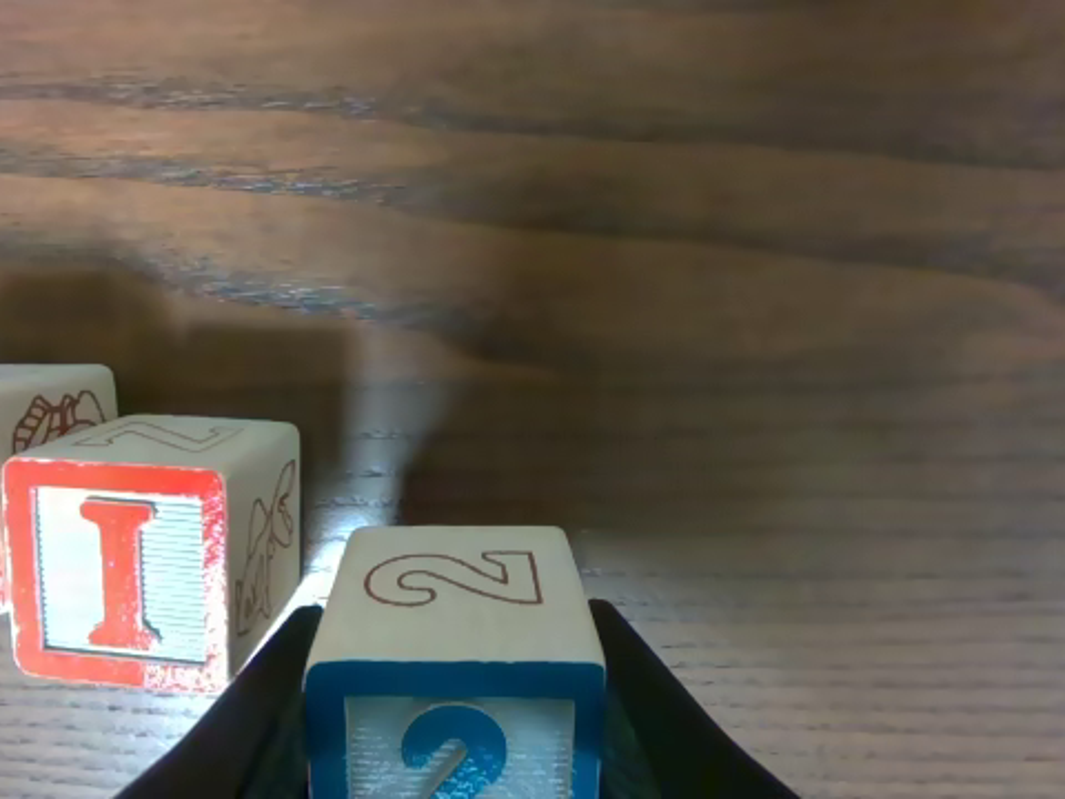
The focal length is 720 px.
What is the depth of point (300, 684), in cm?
7.5
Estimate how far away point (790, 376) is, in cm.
10.7
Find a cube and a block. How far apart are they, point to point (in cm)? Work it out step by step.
Cube: pixel (154, 500), depth ≈ 8.8 cm
Block: pixel (455, 669), depth ≈ 7.1 cm
Offset across the image ≈ 3.9 cm
Depth offset = 8.8 − 7.1 = 1.7 cm
Distance = √(offset across the image² + depth offset²) = √(3.9² + 1.7²) = 4.3 cm
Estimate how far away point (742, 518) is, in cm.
11.1
